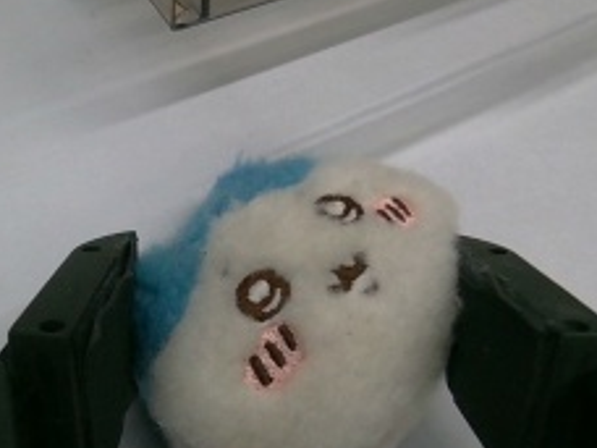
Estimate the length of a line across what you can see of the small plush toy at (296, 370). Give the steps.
Real size ≈ 4.3 cm
Opposite edges: (142, 370), (441, 370)
Size in the image = 441 - 142 = 299 px
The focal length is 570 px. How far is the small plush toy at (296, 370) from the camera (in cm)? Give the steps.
Distance = focal length × real size / size in the image = 570 × 4.3 / 299 = 8.2 cm
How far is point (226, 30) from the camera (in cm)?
16.4
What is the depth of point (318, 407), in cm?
7.2
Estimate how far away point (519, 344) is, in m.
0.075
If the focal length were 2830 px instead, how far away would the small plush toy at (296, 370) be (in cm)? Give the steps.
Distance = focal length × real size / size in the image = 2830 × 4.3 / 299 = 40.7 cm
